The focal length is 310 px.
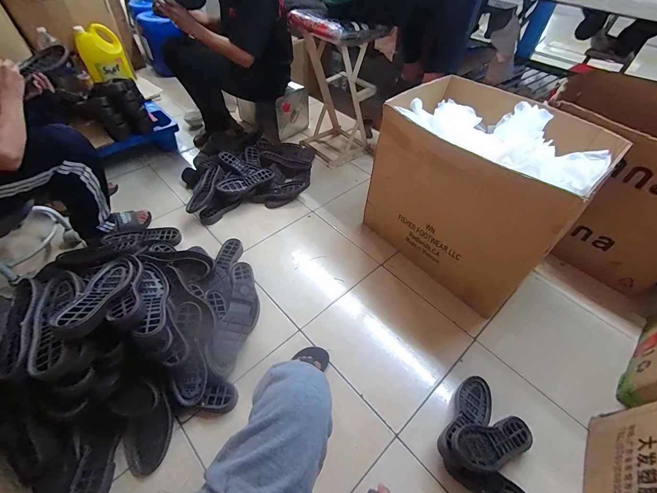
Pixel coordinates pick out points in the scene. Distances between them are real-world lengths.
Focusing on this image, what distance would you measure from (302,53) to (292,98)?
1.772 ft

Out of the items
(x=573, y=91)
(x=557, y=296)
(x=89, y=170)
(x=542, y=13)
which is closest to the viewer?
(x=89, y=170)

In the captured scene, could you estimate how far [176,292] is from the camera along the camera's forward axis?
0.915 m

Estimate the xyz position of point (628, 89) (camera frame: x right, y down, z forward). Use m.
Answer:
(1.239, -0.646, 1.262)

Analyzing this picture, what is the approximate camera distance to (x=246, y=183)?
1.354 meters

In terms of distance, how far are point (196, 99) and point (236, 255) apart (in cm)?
93.0

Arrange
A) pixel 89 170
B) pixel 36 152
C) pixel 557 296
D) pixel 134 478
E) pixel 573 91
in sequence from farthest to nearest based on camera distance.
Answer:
pixel 573 91 → pixel 557 296 → pixel 89 170 → pixel 36 152 → pixel 134 478

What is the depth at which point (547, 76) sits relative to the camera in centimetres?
211.1

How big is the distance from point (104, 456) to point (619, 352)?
1494 mm

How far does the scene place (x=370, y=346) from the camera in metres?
0.977

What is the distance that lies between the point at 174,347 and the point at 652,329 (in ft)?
4.806

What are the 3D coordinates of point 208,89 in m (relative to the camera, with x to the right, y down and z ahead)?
(-0.596, -0.780, 1.524)

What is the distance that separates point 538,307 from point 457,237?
511mm

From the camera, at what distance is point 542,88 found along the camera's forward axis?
204.9cm

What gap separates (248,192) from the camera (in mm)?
1354

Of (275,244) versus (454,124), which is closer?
(454,124)

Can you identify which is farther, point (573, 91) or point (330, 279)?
point (573, 91)

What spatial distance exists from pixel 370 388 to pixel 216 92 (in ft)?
4.977

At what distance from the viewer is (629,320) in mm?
1113

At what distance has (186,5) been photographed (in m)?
1.307

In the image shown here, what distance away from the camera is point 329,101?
1.716 metres

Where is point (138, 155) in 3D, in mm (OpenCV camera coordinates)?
(-951, -458, 1533)
